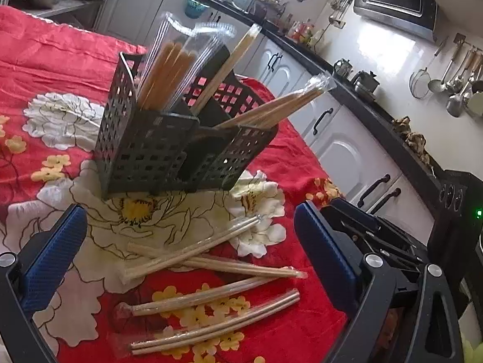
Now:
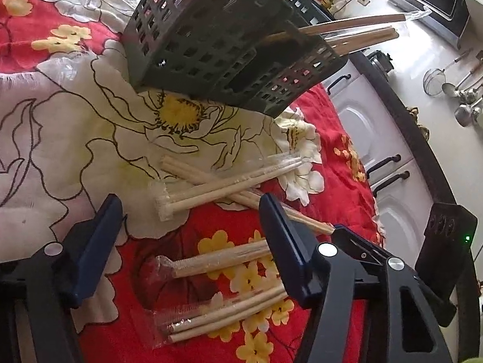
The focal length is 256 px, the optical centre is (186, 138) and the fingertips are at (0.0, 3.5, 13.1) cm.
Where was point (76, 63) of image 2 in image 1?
[61, 188]
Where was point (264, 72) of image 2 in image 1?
[202, 162]
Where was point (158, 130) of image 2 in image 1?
[122, 224]
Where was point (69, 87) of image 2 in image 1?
[59, 207]
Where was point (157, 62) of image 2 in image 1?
[115, 178]
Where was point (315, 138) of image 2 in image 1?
[277, 194]
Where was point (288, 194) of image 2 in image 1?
[239, 252]
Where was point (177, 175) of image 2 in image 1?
[137, 253]
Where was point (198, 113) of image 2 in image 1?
[150, 207]
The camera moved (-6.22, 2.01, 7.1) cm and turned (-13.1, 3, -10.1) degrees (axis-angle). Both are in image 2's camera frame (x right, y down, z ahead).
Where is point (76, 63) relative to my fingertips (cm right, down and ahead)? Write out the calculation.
In image 1: (61, 188)
Lens distortion: too large to triangulate
Depth by eye ≈ 12.9 cm
Right of the camera ≈ -6.1 cm
Down from the camera ≈ -4.2 cm
From the fingertips = (right, down, depth) − fingertips = (-6.1, -4.2, 12.9) − (0.0, 3.5, 13.1) = (-6.1, -7.7, -0.2) cm
Would the fingertips close on that exact spot? no
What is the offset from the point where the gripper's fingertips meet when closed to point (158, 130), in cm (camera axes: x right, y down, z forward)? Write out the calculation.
In image 1: (122, 224)
Lens distortion: too large to triangulate
Depth by eye ≈ 15.7 cm
Right of the camera = (x − centre x) × depth / focal length = (158 − 186) × 15.7 / 256 = -1.7 cm
Down from the camera = (y − centre y) × depth / focal length = (130 − 138) × 15.7 / 256 = -0.5 cm
From the fingertips = (right, down, depth) − fingertips = (-1.7, -0.5, 15.7) − (0.0, 3.5, 13.1) = (-1.7, -4.0, 2.6) cm
Would the fingertips close on that exact spot? no
